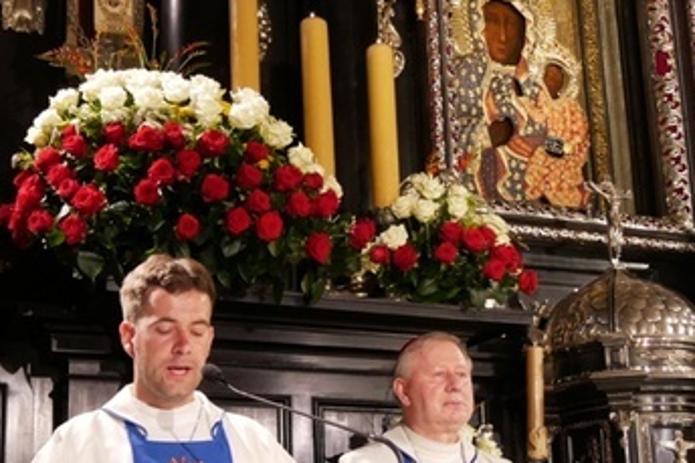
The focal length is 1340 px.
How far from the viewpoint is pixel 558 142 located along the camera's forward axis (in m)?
6.99

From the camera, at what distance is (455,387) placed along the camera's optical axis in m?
4.49

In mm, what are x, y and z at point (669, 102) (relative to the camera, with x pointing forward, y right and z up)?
(7174, 1704, 682)

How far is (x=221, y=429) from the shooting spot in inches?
163

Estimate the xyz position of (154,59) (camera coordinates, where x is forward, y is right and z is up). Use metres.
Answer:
(5.58, -0.80, 0.71)

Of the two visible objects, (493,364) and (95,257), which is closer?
(95,257)

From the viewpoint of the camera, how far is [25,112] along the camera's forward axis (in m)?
5.52

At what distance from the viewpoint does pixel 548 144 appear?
6964 mm

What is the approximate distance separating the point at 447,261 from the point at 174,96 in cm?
125

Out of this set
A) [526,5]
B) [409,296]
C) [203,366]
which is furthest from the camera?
[526,5]

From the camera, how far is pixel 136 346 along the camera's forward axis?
3999 mm

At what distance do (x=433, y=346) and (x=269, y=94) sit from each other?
2.08m

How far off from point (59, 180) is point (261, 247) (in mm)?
716

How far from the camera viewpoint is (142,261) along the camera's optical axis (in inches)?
174

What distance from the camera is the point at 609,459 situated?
17.6ft

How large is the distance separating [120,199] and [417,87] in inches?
94.9

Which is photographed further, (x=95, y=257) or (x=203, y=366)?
(x=95, y=257)

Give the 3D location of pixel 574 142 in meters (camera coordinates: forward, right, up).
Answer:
(7.06, 1.19, 0.46)

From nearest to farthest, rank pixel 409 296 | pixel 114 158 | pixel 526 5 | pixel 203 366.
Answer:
pixel 203 366
pixel 114 158
pixel 409 296
pixel 526 5

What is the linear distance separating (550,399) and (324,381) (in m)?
1.04

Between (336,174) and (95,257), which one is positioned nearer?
(95,257)

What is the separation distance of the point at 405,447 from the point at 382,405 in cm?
71

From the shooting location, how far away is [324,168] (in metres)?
5.25
